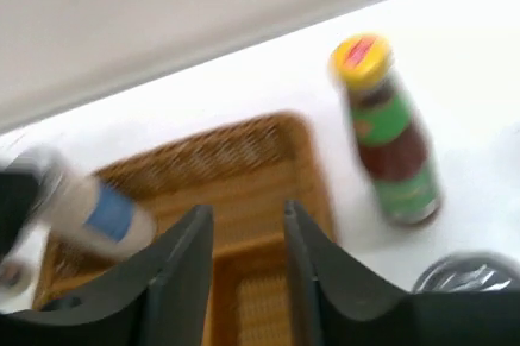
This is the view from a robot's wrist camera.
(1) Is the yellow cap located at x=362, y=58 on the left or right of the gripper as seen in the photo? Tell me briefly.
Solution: Looks like right.
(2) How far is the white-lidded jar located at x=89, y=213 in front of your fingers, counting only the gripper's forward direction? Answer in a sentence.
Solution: That'd be 0.144 metres.
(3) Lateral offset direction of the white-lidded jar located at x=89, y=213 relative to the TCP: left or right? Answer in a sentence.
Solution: I'm going with left.
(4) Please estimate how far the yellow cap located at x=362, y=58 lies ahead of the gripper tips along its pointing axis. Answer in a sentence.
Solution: The yellow cap located at x=362, y=58 is 0.127 metres ahead.
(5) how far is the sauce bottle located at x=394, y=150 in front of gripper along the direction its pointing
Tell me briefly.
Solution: The sauce bottle located at x=394, y=150: 0.115 metres.
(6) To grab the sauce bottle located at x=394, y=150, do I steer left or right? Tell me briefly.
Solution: Right, as far as I can tell.
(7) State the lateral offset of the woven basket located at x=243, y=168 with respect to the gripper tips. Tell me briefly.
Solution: Best guess: 0.014 metres left.
